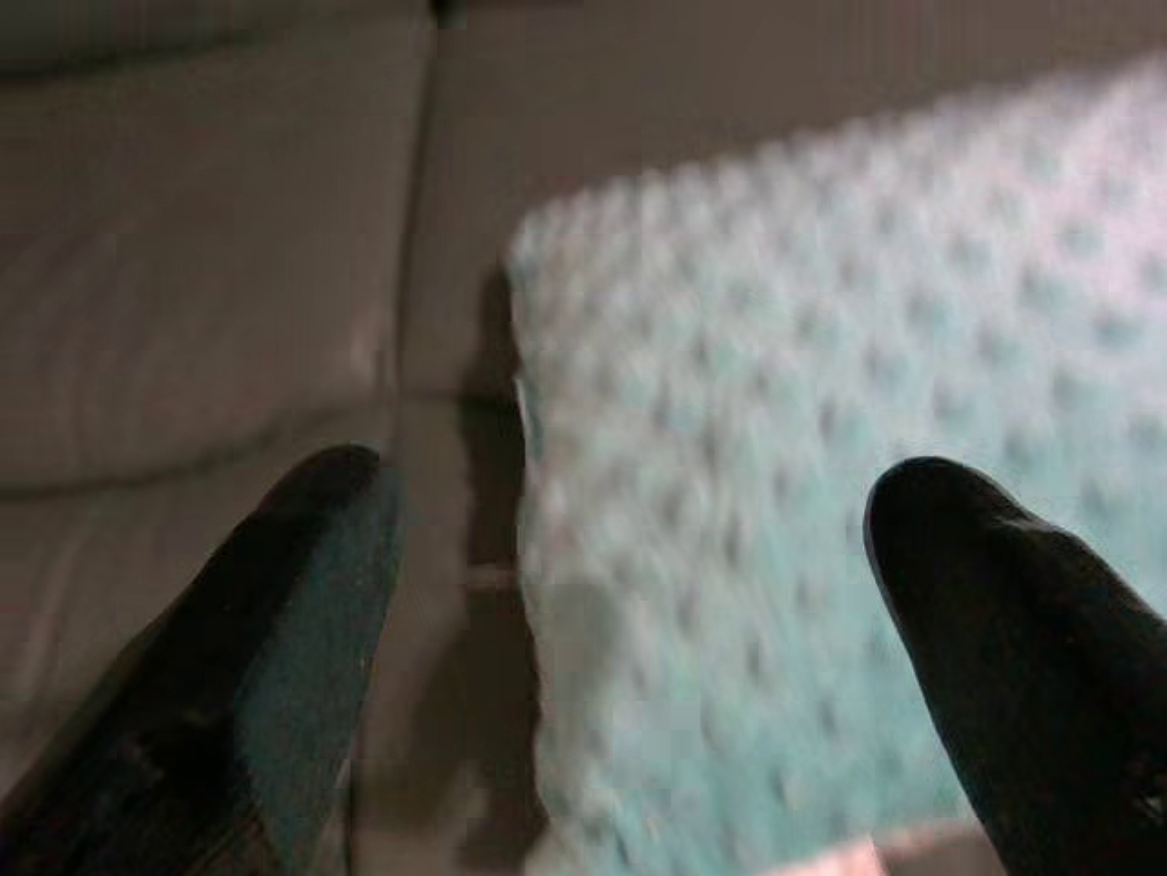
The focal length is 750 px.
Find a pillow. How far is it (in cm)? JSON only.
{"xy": [784, 320], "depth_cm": 20.9}
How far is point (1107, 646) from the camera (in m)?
0.064
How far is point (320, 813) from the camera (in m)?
0.077
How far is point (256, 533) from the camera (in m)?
0.078
